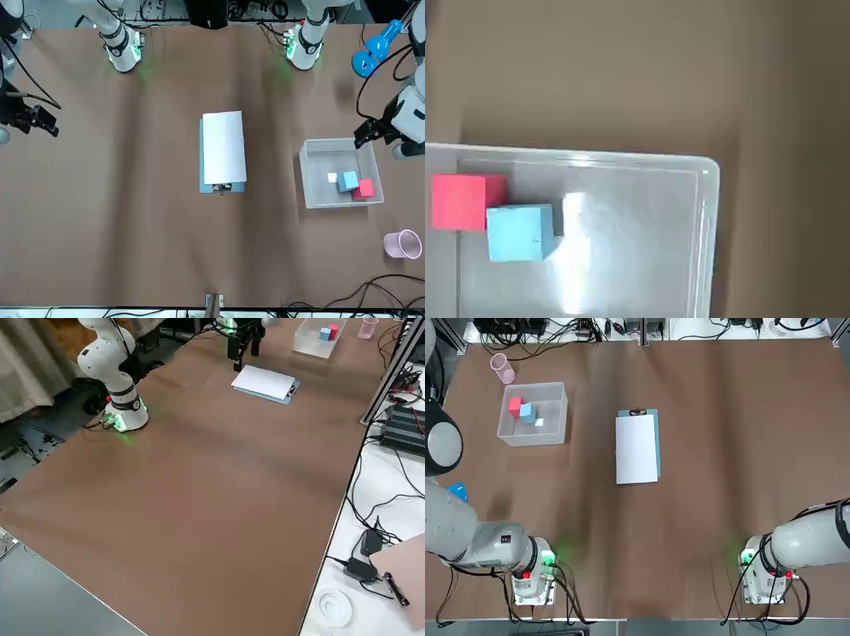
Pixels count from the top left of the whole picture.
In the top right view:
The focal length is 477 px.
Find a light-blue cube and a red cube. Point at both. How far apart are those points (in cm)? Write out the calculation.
Light-blue cube: at (521, 232), depth ~ 52.3 cm
Red cube: at (462, 202), depth ~ 52.2 cm
Difference in the image plane ~ 7.3 cm
Depth difference = 52.3 - 52.2 = 0.1 cm
Total distance = sqrt(difference in the image plane**2 + depth difference**2) = sqrt(7.3**2 + 0.1**2) = 7.3 cm
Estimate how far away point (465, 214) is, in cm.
52.4
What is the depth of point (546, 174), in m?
0.576
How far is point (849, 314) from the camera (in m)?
0.575
